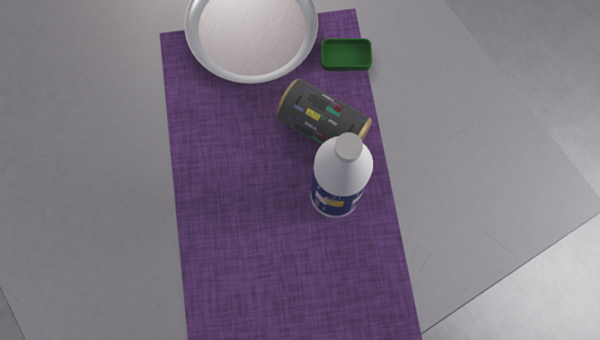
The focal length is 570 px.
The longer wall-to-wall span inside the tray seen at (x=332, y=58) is 71 mm.
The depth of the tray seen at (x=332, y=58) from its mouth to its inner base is 12 mm.
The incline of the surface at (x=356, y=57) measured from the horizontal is 0 degrees.
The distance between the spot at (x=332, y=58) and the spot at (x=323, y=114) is 134 mm.
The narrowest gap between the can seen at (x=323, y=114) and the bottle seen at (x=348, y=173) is 12 mm.
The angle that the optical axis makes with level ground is 74 degrees.
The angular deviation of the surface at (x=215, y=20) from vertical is 90 degrees.
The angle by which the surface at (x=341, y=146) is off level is 0 degrees.
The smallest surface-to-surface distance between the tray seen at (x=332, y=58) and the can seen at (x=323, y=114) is 50 mm.
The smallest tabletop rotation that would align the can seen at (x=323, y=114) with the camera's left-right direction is 31 degrees.
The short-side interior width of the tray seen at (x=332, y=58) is 42 mm.
